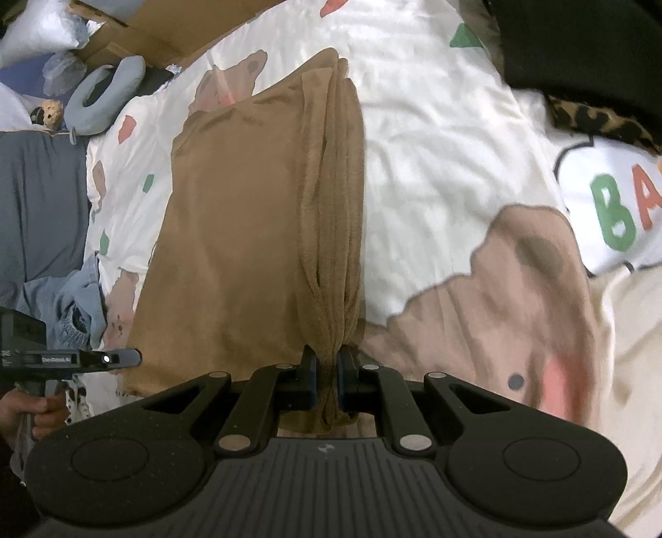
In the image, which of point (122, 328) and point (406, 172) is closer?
point (406, 172)

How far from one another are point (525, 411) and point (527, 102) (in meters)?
0.211

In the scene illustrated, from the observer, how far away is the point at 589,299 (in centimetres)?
12.3

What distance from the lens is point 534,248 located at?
0.494ft

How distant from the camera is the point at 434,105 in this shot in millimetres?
202

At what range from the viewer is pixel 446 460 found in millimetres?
51

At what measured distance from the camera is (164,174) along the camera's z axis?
42.9 cm

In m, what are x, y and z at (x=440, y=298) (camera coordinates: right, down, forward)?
(0.071, 0.011, 0.188)

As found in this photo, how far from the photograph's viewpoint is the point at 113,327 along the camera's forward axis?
0.461 meters

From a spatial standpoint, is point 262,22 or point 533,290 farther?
point 262,22

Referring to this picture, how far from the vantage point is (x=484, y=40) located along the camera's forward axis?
0.584ft

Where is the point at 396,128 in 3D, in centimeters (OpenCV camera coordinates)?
(5.2, -11.9, 21.7)

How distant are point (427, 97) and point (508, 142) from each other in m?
0.079

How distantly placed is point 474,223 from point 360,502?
0.179 m

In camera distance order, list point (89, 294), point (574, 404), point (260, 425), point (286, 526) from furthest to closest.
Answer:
point (89, 294) > point (574, 404) > point (260, 425) > point (286, 526)

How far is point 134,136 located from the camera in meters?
0.543

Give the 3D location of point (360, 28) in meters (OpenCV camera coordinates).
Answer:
(0.035, -0.291, 0.265)

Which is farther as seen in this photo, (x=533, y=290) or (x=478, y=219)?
(x=478, y=219)

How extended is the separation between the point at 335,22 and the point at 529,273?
1.210 feet

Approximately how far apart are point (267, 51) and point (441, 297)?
1.334 ft

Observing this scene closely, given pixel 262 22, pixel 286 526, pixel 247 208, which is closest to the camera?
pixel 286 526

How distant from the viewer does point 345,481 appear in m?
0.046
